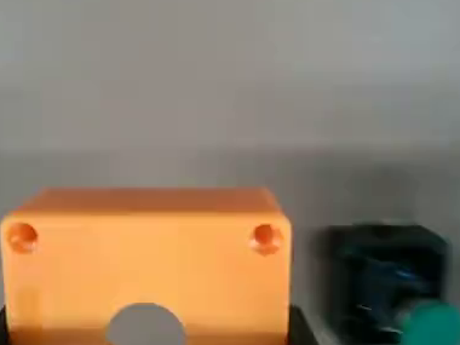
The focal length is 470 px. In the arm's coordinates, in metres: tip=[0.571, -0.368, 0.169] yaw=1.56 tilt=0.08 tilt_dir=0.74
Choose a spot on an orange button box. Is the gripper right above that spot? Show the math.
Orange button box: at (147, 317)
Where the gripper would land: (155, 316)
Offset right in the image ≈ -0.009 m
Offset up in the image ≈ -0.095 m
Image right, in the arm's axes = (cos(yaw), sin(yaw)) = (cos(1.56), sin(1.56)) = (0.011, 1.000)
Image up, in the arm's axes = (-sin(yaw), cos(yaw)) = (-1.000, 0.011)
Move = offset right · image right + offset up · image up = -0.009 · (0.011, 1.000) + (-0.095) · (-1.000, 0.011) = (0.095, -0.010) m
New position = tip + move = (0.571, -0.368) + (0.095, -0.010) = (0.666, -0.378) m
Distance to move = √(0.095² + (-0.010)²) = 0.096 m
Lined up (within 0.02 m)? 0.096 ≥ 0.02, so no
